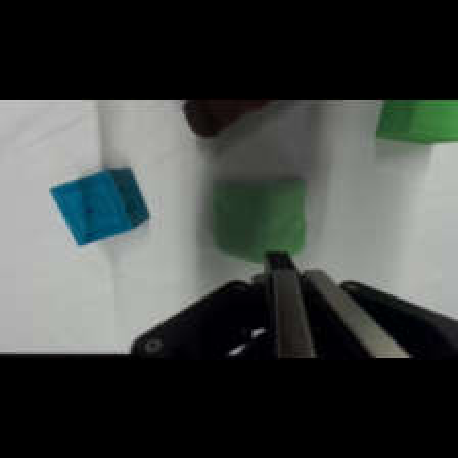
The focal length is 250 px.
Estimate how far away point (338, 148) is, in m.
0.261
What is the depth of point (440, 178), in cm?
27.0
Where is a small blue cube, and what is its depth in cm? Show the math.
Position in the image: (107, 203)
Edges: (91, 176), (111, 236)
Size in pixels = sqrt((111 - 91)^2 + (236 - 176)^2) = 63 px
Real size: about 5.6 cm
Distance from the camera = focal length * real size / size in pixels = 250 * 5.6 / 63 = 22.2 cm
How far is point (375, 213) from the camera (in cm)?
27.9
